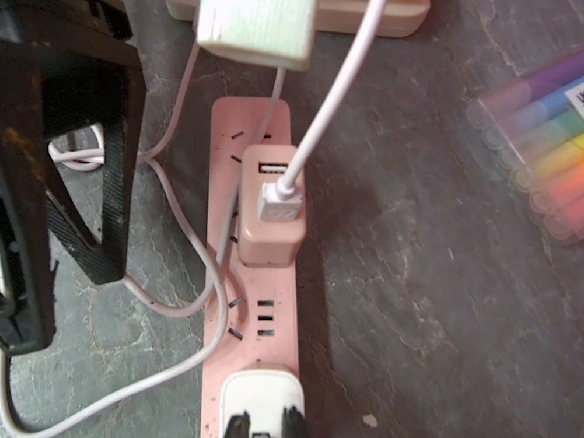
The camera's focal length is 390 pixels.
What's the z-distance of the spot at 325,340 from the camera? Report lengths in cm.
21.4

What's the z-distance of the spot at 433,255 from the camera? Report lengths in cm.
23.7

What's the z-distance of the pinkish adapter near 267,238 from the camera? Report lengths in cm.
15.3

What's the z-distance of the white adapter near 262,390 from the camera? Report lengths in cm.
12.1

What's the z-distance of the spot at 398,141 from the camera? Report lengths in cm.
25.7

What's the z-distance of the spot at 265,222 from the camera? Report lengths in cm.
15.3

